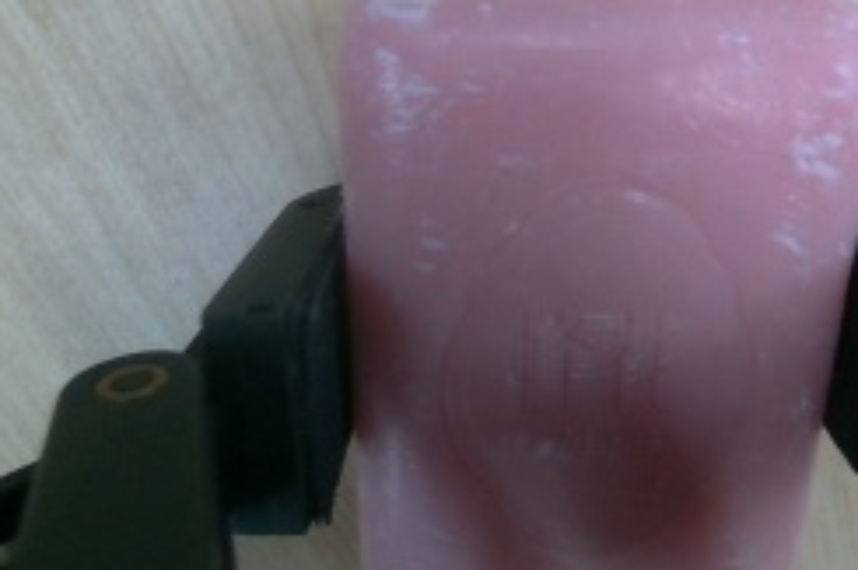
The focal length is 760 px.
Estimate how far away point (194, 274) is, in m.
0.103
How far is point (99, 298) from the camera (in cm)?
10.4
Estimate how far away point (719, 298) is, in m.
0.071
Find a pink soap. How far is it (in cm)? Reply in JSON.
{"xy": [611, 131], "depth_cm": 6.6}
